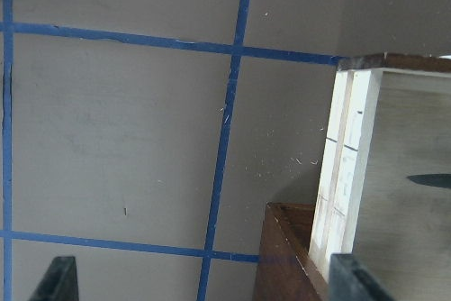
Q1. In the left-right direction, how far is the drawer located at (382, 168) from the fingers? Give it in metres. Tell me briefly.
A1. Roughly 0.156 m right.

Q2. Along the line the hand is pointing, how far ahead of the fingertips does the drawer located at (382, 168) lie? Give it in metres. Tell me briefly.
A2. 0.192 m or so.

